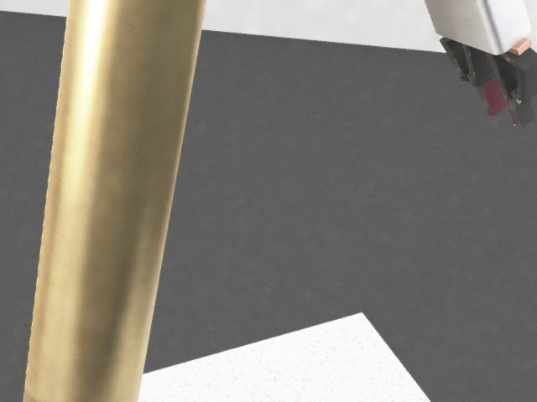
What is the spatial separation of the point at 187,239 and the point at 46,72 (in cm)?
85.3

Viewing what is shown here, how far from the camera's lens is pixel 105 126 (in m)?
0.723

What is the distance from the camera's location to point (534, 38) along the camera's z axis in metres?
3.517

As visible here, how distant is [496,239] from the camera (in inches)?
112.73

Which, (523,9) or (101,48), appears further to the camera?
(523,9)

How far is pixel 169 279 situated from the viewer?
2.706m

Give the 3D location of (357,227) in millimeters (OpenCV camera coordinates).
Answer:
(206, 62, 2882)

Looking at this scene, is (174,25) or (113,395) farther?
(113,395)

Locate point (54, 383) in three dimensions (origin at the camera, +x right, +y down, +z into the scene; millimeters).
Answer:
(-142, 121, 818)

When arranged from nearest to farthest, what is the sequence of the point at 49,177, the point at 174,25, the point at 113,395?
1. the point at 174,25
2. the point at 49,177
3. the point at 113,395

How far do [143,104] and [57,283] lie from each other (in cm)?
14.1

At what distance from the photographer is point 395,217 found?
291.9 centimetres

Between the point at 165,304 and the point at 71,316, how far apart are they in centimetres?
185.7

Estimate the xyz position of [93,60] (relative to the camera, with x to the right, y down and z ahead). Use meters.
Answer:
(-0.100, -0.080, 0.708)

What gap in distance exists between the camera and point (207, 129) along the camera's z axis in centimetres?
320.5

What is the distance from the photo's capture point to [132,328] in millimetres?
807

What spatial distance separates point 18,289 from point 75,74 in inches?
79.02

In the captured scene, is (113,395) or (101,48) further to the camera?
(113,395)

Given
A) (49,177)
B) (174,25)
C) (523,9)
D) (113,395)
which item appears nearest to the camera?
(174,25)

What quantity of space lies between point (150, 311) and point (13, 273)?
6.385ft

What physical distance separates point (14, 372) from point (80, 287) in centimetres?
174.5

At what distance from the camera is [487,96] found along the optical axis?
1.032 meters

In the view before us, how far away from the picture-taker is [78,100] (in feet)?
2.375
